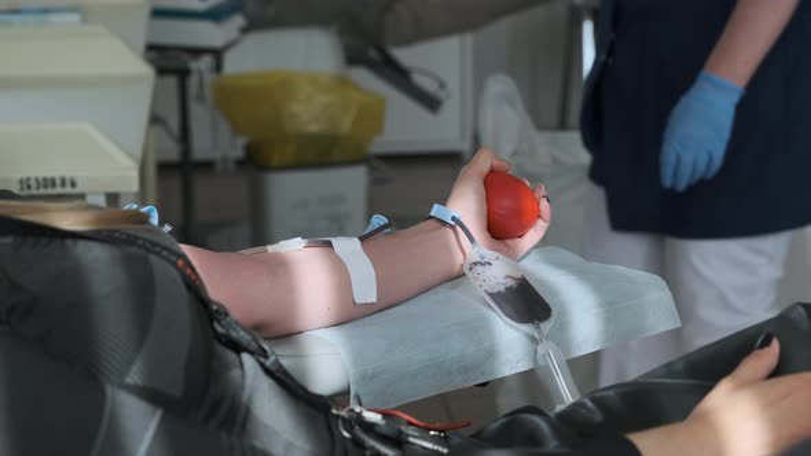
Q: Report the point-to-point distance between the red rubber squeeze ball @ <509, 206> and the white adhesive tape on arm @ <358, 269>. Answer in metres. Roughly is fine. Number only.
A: 0.2
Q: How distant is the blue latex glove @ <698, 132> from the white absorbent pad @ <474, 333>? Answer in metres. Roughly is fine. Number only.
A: 0.6
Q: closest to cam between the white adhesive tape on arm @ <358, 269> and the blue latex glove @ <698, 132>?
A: white adhesive tape on arm
